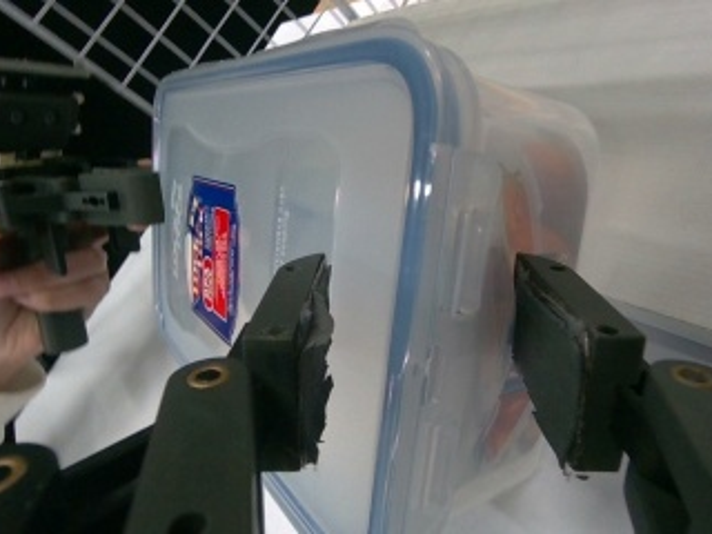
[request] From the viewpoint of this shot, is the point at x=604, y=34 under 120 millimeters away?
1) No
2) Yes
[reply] 1
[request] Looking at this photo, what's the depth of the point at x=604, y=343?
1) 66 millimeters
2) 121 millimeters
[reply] 1
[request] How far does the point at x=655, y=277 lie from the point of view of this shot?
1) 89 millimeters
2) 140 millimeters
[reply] 2
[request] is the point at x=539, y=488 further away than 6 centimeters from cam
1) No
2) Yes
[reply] 2
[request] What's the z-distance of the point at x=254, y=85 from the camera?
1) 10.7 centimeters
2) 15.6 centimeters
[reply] 2
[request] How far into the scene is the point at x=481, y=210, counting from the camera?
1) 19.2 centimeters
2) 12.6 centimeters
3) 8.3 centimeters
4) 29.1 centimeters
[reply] 3
